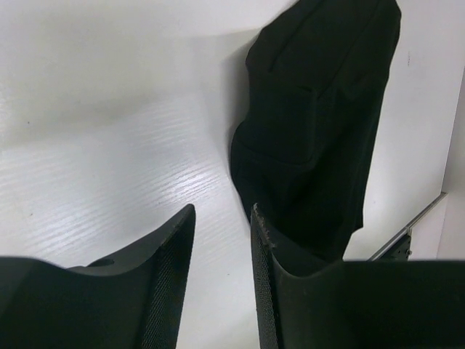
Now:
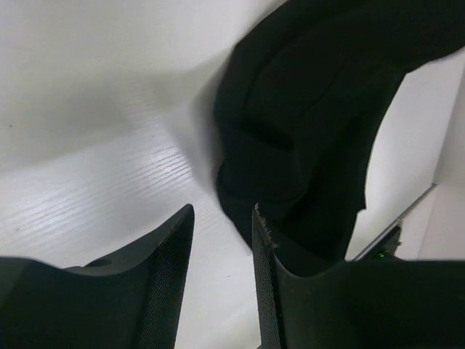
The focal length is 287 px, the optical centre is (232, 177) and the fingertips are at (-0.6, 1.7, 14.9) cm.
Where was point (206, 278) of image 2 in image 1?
[206, 274]
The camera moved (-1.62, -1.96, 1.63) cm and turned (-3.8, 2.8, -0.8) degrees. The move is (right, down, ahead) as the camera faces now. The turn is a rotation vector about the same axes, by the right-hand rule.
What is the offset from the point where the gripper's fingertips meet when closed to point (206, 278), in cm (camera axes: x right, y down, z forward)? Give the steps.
Match in image 1: (206, 274)
Lens distortion: small
With the camera's turn undone = (206, 274) rotated by (3.8, -2.8, 0.8) degrees = (191, 253)
Parallax in y = 253 - 278 = -25 px
Pixels from centre = 253 - 177 = 76 px
Depth = (focal length * move down - pixels from centre * move ahead) / parallax = (287 * (-1.96) - 76 * 1.63) / (-25) = (-562.52 - 123.88) / (-25) = -686.4 / (-25) = 27.5 cm
Right of the camera = (x - centre x) * depth / focal length = (206 - 232) * 27.5 / 287 = -2.5 cm
Down from the camera = (y - centre y) * depth / focal length = (278 - 177) * 27.5 / 287 = 9.7 cm
Offset = (right, down, depth) - fingertips = (-2.5, 9.7, 27.5) - (-0.6, 1.7, 14.9) = (-1.9, 8.0, 12.6) cm
Between the fingers? no
